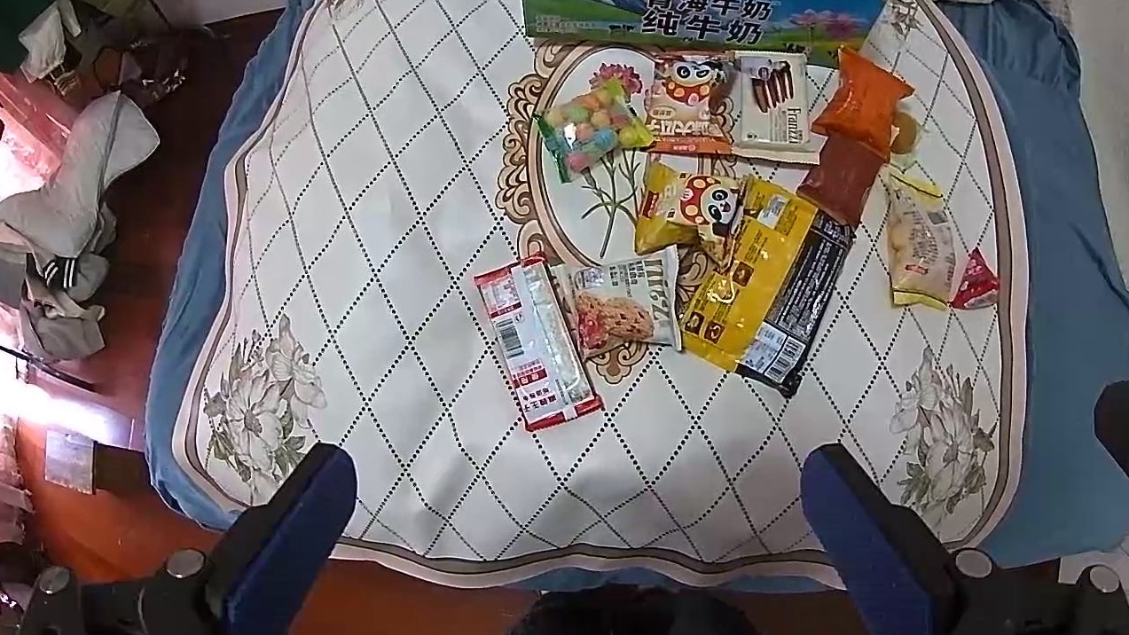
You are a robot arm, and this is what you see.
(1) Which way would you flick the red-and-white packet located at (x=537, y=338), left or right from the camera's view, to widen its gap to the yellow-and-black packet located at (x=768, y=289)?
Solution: Left.
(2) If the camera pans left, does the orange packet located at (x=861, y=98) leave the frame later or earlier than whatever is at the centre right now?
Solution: Earlier.
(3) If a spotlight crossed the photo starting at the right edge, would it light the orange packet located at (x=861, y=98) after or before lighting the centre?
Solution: Before.
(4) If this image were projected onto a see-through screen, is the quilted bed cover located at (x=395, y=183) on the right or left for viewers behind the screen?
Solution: Right.
